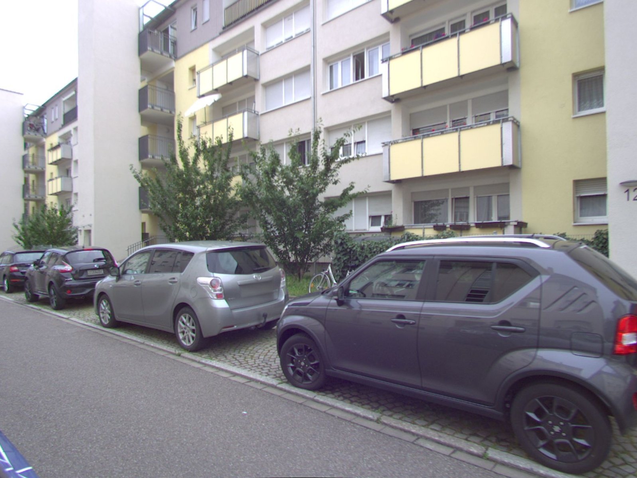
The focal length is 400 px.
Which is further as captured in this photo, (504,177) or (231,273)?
(504,177)

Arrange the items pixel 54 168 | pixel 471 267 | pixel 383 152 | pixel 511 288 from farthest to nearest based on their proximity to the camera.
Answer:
pixel 54 168
pixel 383 152
pixel 471 267
pixel 511 288

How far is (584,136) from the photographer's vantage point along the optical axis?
1044 centimetres

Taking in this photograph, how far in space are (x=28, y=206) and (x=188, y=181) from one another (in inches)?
1475

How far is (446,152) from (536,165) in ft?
7.88

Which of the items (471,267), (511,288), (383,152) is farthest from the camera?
(383,152)

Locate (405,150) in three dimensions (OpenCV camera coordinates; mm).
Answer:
(2771, -2755, 12780)

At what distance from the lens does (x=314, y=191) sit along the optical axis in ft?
38.6

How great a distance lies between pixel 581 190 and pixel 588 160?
2.54ft

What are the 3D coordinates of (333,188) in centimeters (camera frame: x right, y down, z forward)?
(57, -192, 1563)

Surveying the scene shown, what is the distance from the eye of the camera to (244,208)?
19904mm

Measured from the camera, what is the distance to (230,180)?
1762cm

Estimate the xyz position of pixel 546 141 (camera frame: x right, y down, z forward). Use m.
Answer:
(6.18, -2.59, 11.00)

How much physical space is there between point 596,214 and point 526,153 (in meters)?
2.34

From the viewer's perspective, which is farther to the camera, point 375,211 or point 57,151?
point 57,151

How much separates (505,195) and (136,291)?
10.9 metres

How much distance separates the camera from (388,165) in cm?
1321

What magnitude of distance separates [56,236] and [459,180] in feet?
91.4

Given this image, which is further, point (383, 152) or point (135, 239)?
point (135, 239)

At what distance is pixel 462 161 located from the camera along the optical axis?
1162cm

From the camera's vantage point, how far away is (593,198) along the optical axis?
10653 mm

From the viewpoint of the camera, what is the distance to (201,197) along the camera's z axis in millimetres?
17734

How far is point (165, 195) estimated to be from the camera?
15.0 metres
